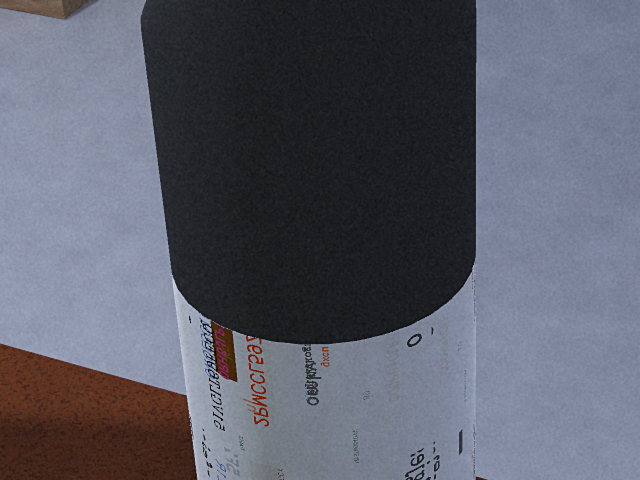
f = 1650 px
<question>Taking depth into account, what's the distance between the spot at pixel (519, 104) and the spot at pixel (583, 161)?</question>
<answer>~15.6 centimeters</answer>
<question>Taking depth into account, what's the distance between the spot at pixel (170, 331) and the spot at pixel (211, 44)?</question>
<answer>~135.8 centimeters</answer>
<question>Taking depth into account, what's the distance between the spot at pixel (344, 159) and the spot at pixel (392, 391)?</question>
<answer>~7.8 centimeters</answer>
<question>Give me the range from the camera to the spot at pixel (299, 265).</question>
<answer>~42.5 centimeters</answer>
